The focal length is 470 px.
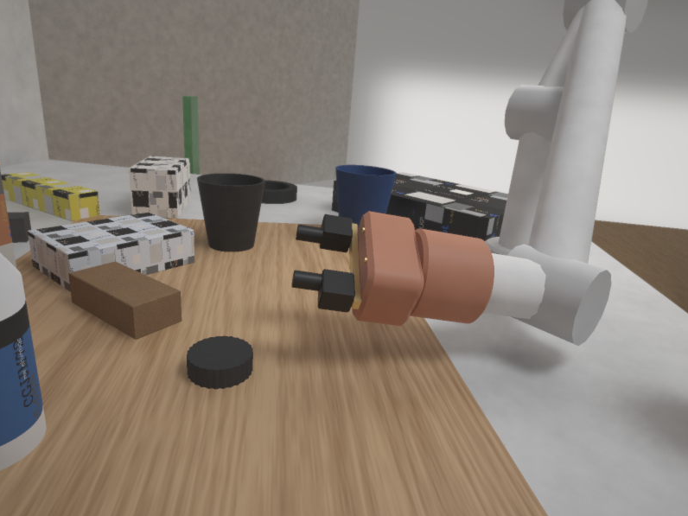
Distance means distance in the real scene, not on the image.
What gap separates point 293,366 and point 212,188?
284 millimetres

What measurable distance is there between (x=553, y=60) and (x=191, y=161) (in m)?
2.245

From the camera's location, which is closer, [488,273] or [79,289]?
[488,273]

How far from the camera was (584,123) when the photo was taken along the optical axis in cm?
45.6

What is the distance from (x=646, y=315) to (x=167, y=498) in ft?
1.688

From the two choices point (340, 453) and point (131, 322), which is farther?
point (131, 322)

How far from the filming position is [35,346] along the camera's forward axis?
14.34 inches

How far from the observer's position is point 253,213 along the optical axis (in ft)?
1.950

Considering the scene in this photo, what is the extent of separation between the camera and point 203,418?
11.88 inches

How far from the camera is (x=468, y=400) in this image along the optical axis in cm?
34.3

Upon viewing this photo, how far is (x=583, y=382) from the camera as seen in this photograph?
382mm

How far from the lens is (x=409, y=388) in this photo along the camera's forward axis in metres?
0.351

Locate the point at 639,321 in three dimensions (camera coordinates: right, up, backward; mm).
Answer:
(318, -69, -503)

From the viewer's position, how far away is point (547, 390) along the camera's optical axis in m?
0.367

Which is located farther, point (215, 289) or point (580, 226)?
point (215, 289)

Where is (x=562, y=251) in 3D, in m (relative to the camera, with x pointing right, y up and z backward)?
(0.183, 0.006, -0.393)

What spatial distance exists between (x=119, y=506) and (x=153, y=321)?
0.179 metres
